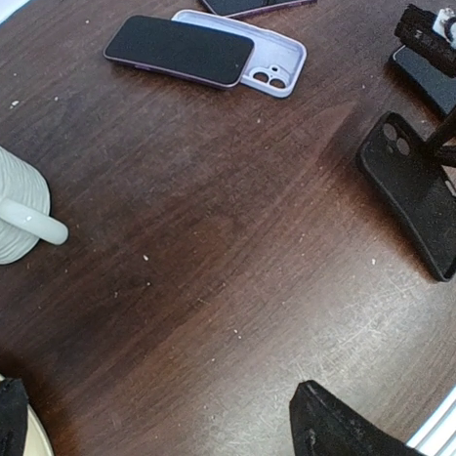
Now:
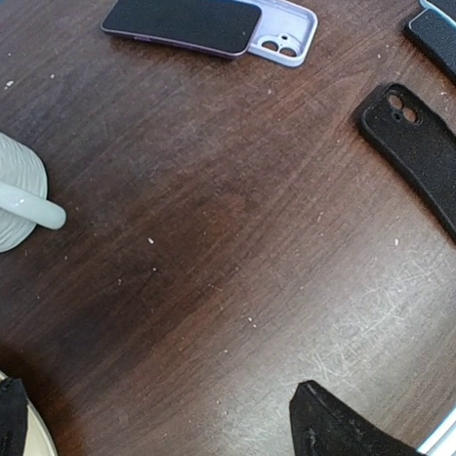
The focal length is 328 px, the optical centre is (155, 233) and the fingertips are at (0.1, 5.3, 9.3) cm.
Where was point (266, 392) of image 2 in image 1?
[250, 398]
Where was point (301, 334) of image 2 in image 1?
[282, 345]
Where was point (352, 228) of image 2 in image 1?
[331, 248]
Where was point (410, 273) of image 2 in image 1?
[386, 290]
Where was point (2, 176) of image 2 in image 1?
[10, 193]
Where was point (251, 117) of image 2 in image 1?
[241, 145]
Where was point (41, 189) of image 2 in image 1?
[44, 206]
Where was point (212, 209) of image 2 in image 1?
[202, 230]
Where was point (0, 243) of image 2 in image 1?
[5, 256]
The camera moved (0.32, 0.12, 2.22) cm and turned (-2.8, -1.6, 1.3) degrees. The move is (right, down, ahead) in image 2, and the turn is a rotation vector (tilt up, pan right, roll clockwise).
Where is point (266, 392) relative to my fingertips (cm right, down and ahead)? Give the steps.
In image 1: (250, 398)
Lens distortion: too large to triangulate
Depth ≈ 21.2 cm
Right of the camera ≈ 8.1 cm
Down from the camera ≈ 11.6 cm
From the fingertips = (right, down, depth) − fingertips = (8.1, 11.6, 21.2) − (0.1, 5.3, 9.3) = (8.0, 6.3, 11.9) cm
If I closed now, would that point be between the fingertips? no
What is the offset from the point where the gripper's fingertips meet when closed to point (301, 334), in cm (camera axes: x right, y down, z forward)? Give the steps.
In image 1: (282, 345)
Lens distortion: too large to triangulate
Depth ≈ 21.5 cm
Right of the camera ≈ 10.6 cm
Down from the camera ≈ 7.3 cm
From the fingertips = (right, down, depth) − fingertips = (10.6, 7.3, 21.5) − (0.1, 5.3, 9.3) = (10.5, 2.0, 12.2) cm
If I closed now, would that point be between the fingertips? no
